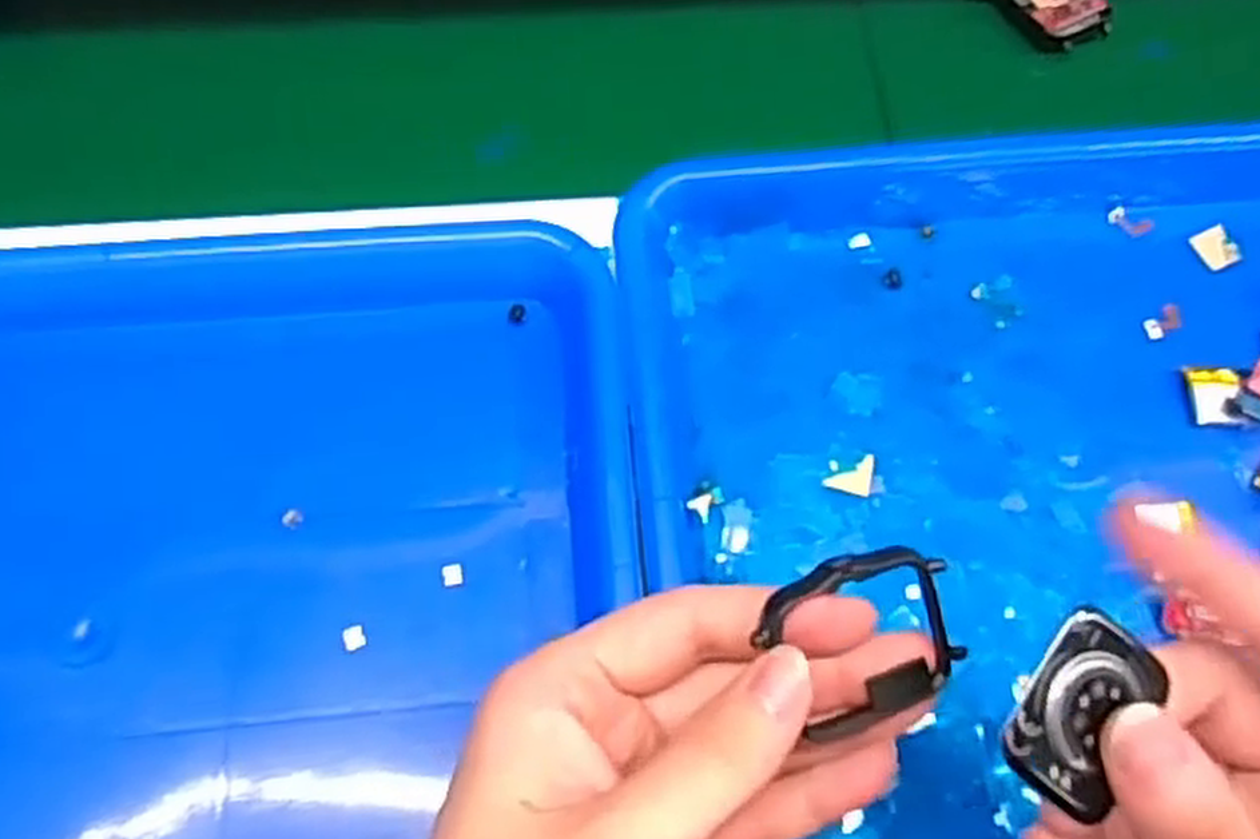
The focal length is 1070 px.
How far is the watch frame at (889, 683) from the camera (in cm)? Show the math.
Opposite edges: (756, 648), (943, 563)
Real span ~ 4.8 cm
Span in the image = sqrt((943 - 756)**2 + (648 - 563)**2) = 205 px
Distance from the camera = focal length * real span / span in the image = 1070 * 4.8 / 205 = 25.1 cm
